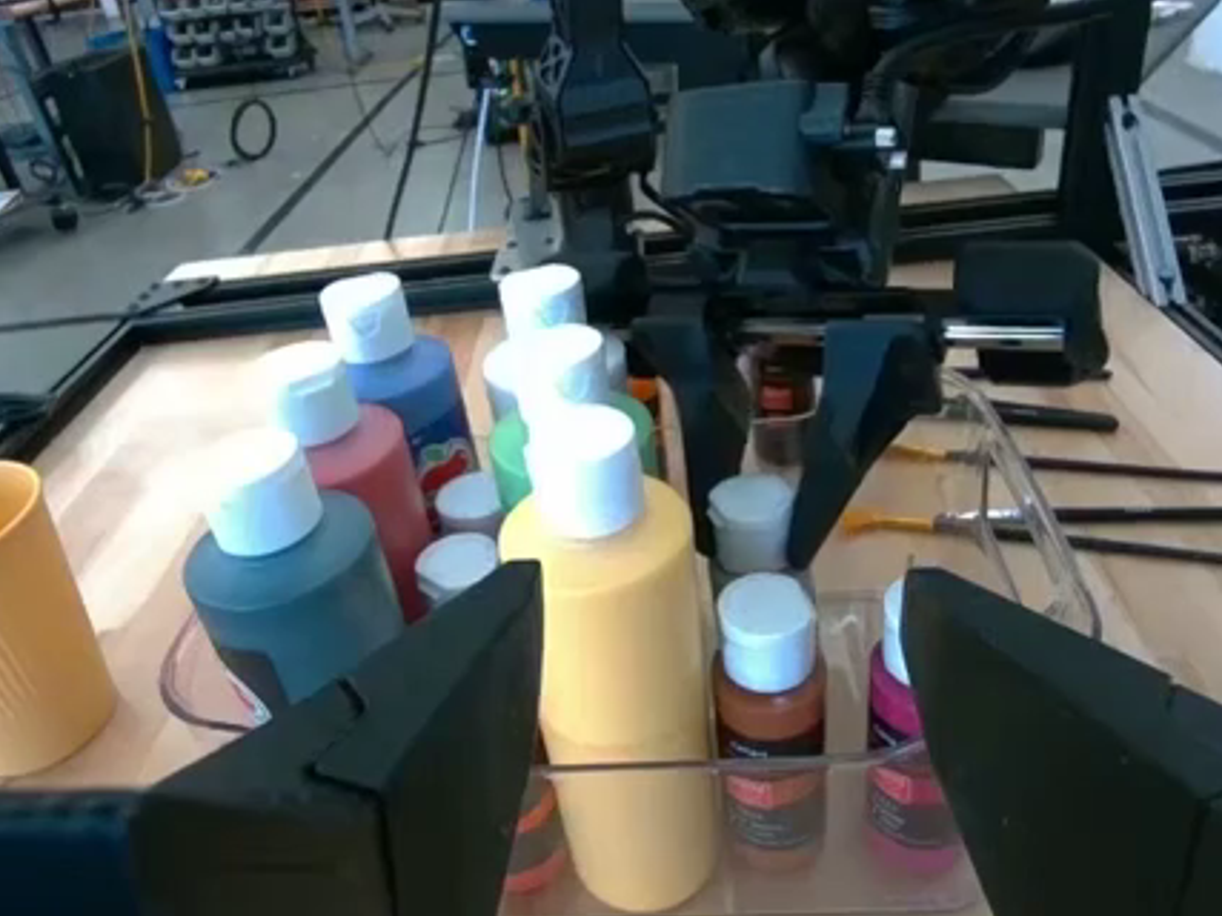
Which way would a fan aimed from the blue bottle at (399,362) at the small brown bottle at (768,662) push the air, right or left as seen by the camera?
Right
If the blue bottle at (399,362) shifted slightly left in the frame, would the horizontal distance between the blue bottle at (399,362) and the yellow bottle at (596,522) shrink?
No
